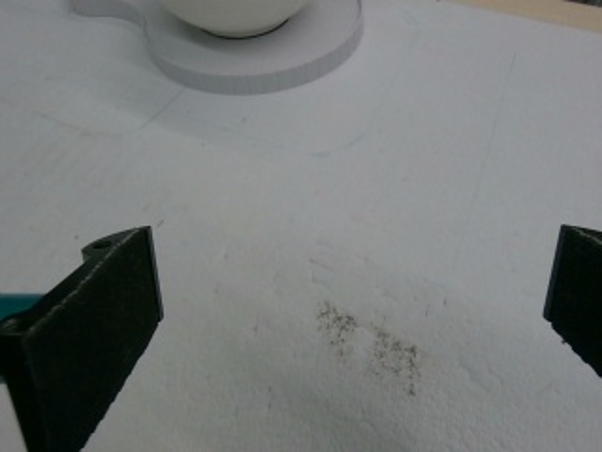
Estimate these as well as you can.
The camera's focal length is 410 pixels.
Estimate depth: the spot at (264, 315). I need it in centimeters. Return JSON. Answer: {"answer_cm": 19.0}
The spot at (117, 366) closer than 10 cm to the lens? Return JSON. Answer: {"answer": true}
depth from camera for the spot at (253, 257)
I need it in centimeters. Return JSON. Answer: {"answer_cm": 20.7}
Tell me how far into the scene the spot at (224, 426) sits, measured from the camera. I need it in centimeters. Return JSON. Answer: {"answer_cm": 16.4}
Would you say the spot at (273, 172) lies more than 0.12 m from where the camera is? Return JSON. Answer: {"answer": true}
